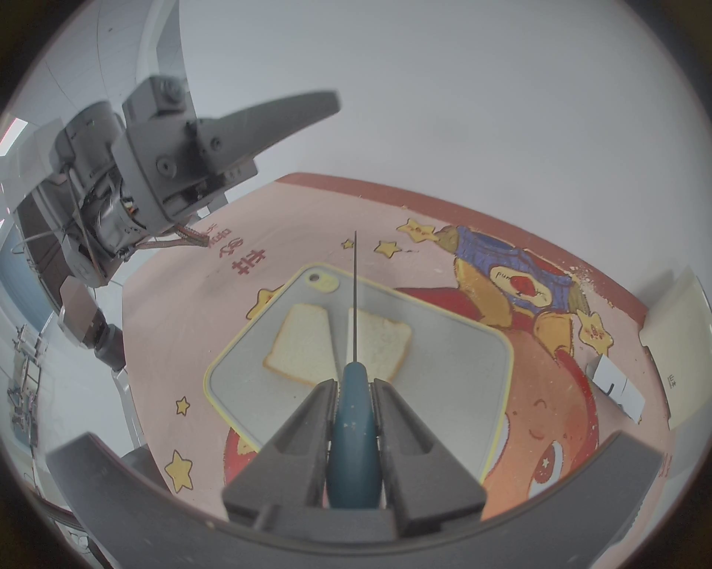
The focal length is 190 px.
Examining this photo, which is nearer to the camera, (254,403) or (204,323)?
(254,403)

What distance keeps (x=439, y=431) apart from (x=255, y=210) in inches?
19.39

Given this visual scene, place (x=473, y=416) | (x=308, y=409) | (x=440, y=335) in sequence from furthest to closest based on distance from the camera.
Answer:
(x=440, y=335) > (x=473, y=416) > (x=308, y=409)

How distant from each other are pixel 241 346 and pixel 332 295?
11.4 centimetres

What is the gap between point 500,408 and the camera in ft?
0.403

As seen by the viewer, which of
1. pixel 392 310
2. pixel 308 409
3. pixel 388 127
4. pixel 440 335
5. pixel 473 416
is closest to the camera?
pixel 308 409

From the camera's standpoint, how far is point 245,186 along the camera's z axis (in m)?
0.803

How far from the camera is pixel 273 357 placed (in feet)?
0.545

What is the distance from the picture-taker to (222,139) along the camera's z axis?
0.072 metres

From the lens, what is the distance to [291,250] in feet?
0.920

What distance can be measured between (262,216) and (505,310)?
44.3 cm

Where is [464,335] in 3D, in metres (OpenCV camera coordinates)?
(0.108, 0.051, 0.173)

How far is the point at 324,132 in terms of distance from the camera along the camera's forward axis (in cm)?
41.2

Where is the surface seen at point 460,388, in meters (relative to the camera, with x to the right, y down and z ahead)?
(0.090, 0.090, 0.141)

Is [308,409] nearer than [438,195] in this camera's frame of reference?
Yes

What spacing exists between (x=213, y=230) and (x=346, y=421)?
457 mm

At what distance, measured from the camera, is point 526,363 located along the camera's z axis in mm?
144

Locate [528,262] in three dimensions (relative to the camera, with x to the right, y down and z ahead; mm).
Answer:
(270, -34, 237)

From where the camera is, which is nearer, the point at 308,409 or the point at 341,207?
the point at 308,409

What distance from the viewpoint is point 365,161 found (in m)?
0.413

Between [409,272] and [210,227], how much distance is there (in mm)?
440

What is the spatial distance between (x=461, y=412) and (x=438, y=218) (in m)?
0.304

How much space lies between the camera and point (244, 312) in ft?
0.688
